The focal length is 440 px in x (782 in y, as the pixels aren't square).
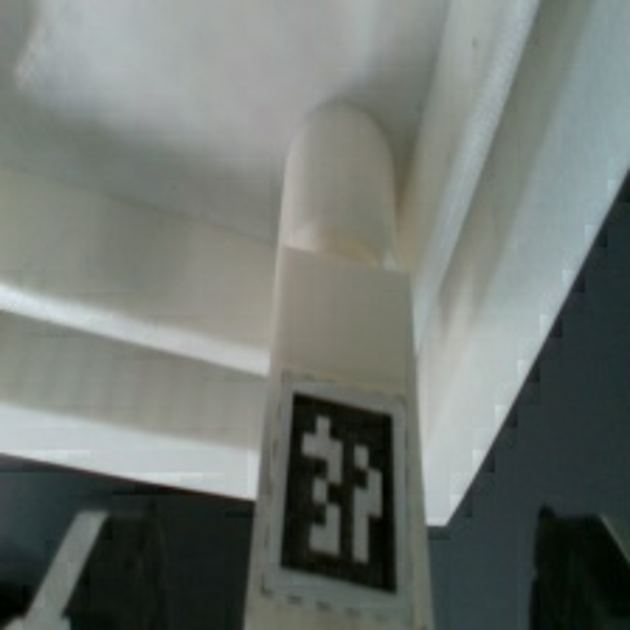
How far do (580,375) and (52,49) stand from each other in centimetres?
19.1

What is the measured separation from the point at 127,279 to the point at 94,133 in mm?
26

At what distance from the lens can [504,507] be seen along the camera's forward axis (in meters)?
0.225

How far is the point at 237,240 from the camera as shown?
14.2 cm

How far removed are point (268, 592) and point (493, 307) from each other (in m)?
0.074

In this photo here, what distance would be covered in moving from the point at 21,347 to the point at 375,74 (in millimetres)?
130

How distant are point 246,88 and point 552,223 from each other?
0.080m

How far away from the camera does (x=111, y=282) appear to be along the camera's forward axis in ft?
0.415

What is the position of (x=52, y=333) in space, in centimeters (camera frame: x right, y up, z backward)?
(-9.4, -0.5, -15.7)

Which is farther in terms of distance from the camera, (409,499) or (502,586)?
(502,586)

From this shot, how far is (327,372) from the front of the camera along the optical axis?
0.087 metres

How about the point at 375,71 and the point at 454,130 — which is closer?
the point at 454,130

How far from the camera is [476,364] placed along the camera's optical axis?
0.127 metres

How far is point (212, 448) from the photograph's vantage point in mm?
154

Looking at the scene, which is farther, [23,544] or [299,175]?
[23,544]

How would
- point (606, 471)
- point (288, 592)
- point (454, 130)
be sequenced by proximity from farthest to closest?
point (606, 471) > point (454, 130) > point (288, 592)

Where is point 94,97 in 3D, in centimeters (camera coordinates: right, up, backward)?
(-6.3, 3.4, -12.5)

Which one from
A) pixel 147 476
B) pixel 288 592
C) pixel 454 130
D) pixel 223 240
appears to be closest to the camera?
pixel 288 592

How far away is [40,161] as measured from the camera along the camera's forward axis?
0.134 metres

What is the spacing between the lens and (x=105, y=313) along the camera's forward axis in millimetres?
123

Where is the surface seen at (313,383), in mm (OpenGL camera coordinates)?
(-1, -8, -86)

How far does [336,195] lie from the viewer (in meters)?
0.109
